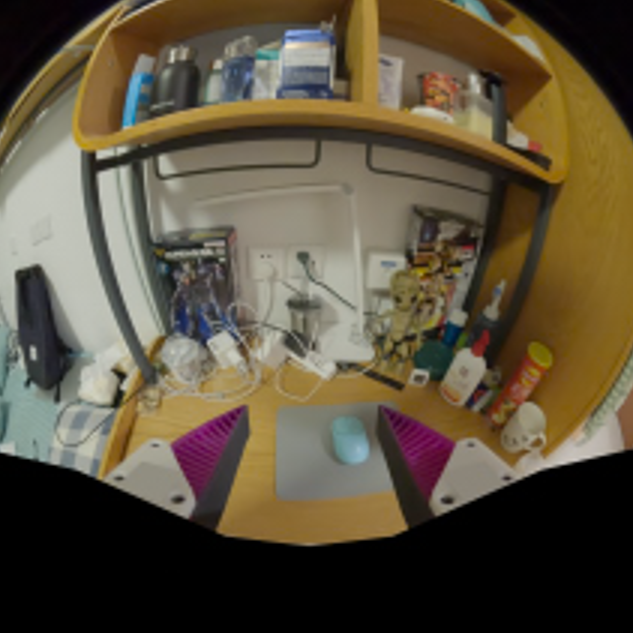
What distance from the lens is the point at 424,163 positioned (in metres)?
0.496

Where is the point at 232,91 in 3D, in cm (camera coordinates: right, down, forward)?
(-10.5, -28.6, 22.5)

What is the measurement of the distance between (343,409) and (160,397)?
0.425m

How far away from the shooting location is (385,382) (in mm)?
602

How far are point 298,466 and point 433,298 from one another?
51.2 centimetres

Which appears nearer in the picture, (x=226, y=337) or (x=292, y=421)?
(x=292, y=421)

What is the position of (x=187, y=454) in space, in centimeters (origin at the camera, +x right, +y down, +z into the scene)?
(-5.6, 6.2, 9.4)

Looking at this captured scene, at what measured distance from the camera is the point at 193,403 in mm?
526

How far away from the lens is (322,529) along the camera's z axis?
327 millimetres

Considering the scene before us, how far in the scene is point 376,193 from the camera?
543 millimetres

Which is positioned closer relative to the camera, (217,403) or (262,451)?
(262,451)

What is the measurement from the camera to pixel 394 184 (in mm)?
531

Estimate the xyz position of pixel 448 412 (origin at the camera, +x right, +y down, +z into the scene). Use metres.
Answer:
(0.307, 0.224, 0.525)

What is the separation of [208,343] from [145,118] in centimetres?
51.8

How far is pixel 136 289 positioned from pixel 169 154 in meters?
0.387

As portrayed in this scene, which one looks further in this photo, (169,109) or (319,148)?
(319,148)

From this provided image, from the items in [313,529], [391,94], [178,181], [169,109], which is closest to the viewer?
[169,109]

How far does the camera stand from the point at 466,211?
57.3cm

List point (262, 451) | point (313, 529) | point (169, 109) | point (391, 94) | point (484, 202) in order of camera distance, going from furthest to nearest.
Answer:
point (484, 202) > point (262, 451) > point (313, 529) > point (391, 94) > point (169, 109)

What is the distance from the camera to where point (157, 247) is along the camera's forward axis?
0.497 metres

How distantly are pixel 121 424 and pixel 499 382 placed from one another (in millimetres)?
930

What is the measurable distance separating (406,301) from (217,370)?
1.582ft

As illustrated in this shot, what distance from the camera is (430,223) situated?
515 millimetres
